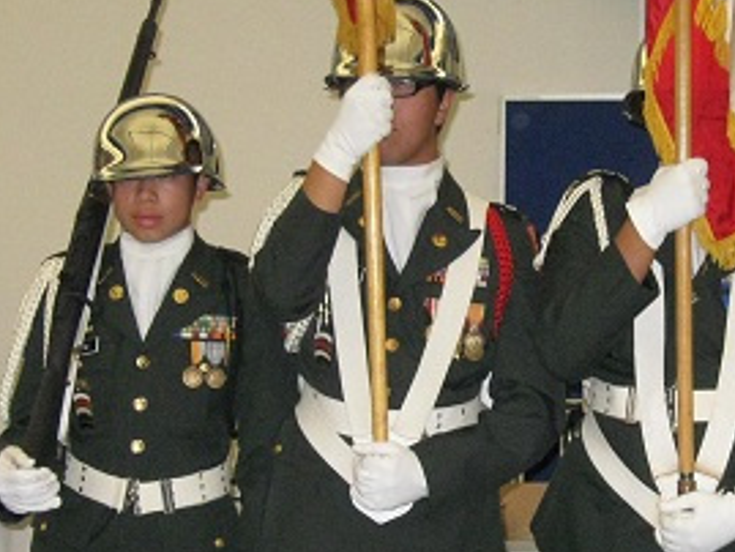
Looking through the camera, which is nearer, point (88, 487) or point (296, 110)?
point (88, 487)

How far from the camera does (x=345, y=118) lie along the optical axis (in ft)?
9.83

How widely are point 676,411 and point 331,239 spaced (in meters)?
0.61

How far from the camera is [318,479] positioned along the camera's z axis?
316 cm

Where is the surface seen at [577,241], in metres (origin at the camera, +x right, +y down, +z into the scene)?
(0.34, -0.06, 3.15)

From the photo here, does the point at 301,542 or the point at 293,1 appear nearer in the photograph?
the point at 301,542

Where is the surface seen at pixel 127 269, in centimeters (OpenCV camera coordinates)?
(-42, -1, 342)

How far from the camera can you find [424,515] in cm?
314

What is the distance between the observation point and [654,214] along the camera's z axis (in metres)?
2.95

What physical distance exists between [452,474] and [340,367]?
270mm

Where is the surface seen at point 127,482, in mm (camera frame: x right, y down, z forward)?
(-400, 345, 3286)

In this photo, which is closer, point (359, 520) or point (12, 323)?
point (359, 520)

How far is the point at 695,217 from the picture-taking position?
295 cm

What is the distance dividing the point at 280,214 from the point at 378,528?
20.7 inches

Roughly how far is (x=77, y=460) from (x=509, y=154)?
123 inches

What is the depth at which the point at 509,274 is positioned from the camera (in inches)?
126

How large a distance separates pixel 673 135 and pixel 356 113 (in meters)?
0.53

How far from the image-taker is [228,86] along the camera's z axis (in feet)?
23.5

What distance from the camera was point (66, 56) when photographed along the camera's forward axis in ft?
23.7

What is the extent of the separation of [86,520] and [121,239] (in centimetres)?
50

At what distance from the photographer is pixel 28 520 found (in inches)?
132
